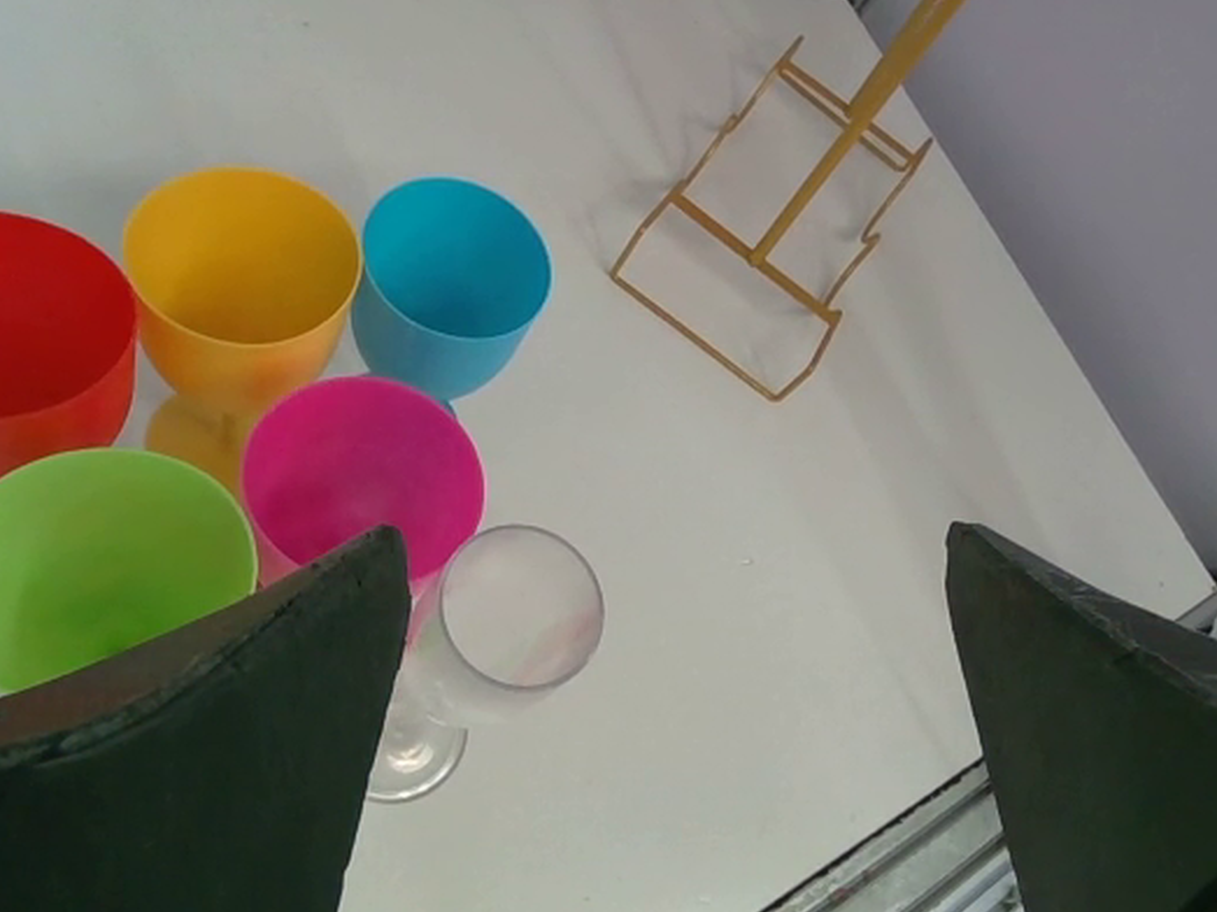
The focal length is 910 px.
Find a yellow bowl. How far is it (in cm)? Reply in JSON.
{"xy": [240, 259], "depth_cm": 38.3}
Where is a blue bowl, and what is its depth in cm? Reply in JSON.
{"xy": [457, 282], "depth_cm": 43.5}
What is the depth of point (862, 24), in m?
1.019
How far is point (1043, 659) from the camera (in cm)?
10.9
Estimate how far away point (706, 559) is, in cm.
57.0
